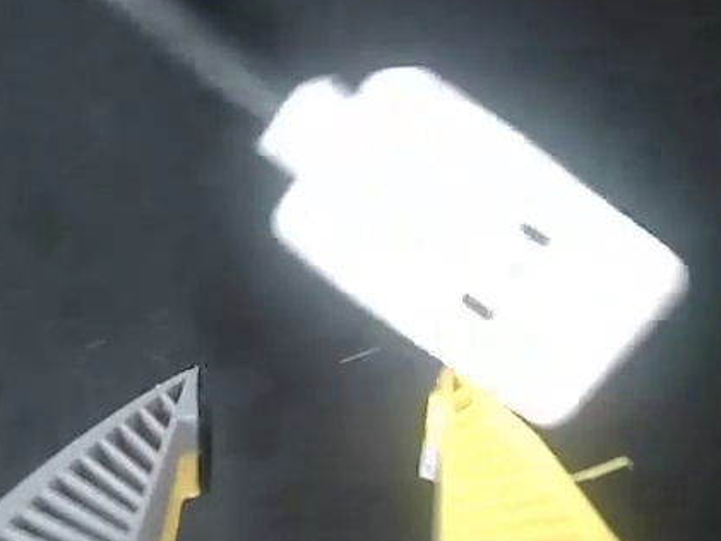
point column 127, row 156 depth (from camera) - 12.1 centimeters
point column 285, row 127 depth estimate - 12.1 centimeters
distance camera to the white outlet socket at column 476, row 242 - 12.6 centimeters
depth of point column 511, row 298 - 12.8 centimeters
